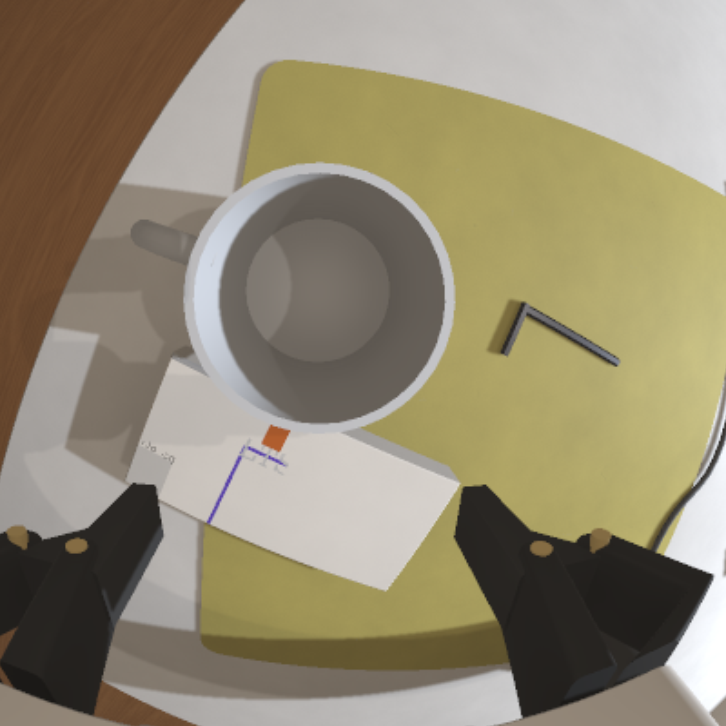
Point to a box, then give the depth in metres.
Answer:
(287,480), 0.203 metres

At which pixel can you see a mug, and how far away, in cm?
(314, 296), 20.6 cm

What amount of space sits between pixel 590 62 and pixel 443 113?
122 mm

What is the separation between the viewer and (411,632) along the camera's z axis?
26.1 centimetres

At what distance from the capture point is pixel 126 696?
1198 millimetres

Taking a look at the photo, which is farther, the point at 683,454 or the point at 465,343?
the point at 683,454

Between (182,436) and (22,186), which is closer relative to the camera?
(182,436)

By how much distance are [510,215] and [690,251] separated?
0.15 m

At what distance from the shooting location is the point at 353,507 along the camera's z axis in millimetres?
210

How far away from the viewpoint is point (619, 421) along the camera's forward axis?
0.808ft

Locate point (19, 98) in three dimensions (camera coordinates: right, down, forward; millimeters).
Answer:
(-960, -743, 761)

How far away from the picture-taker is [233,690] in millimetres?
264

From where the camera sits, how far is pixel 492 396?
231mm

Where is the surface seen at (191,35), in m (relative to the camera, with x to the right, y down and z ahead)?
(-0.416, -0.837, 0.803)

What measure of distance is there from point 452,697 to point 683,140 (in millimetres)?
467

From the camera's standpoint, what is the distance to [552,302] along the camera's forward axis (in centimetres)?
22.5

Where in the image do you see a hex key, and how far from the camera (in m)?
(558, 329), 0.223 m

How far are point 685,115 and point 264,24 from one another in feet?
0.97

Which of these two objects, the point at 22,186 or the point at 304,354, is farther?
the point at 22,186

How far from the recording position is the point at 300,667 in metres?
0.26
